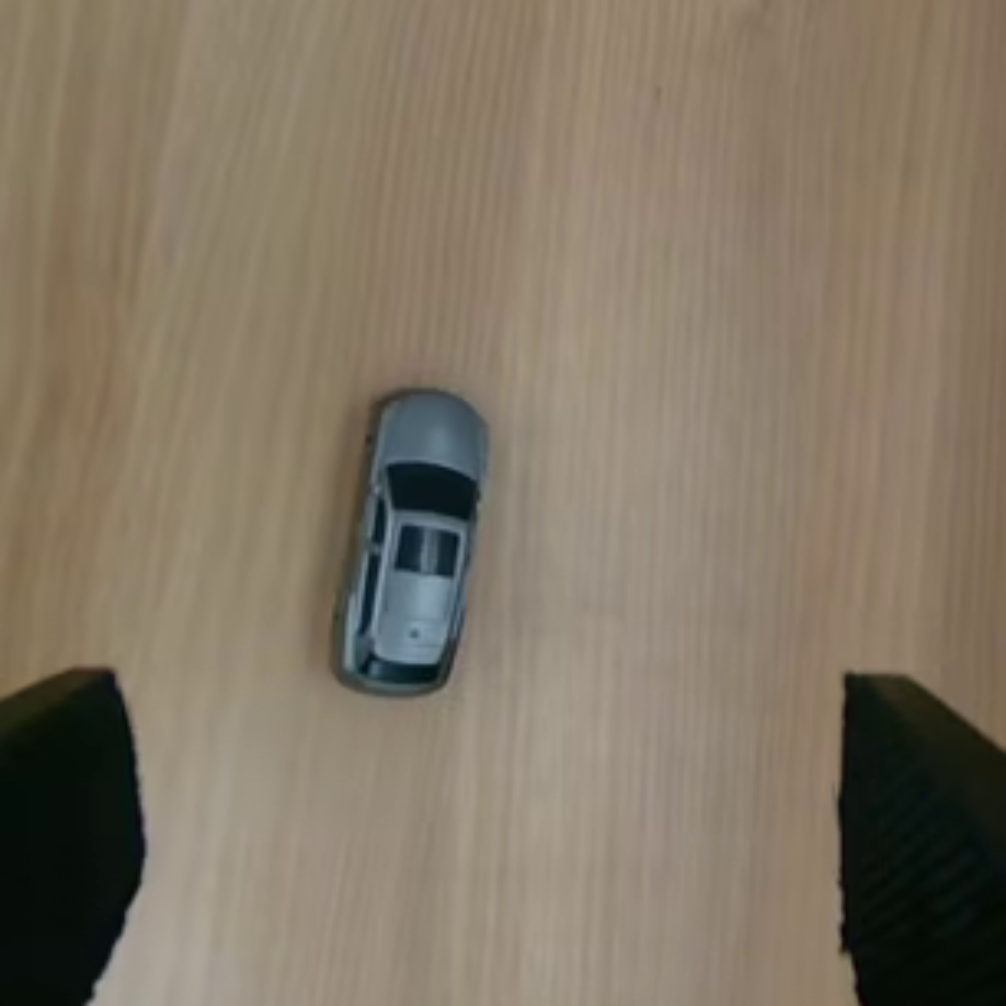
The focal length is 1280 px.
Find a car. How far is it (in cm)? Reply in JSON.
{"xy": [402, 606], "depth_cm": 27.4}
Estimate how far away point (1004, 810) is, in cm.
8.4
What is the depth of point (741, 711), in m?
0.33
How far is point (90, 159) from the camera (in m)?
0.28
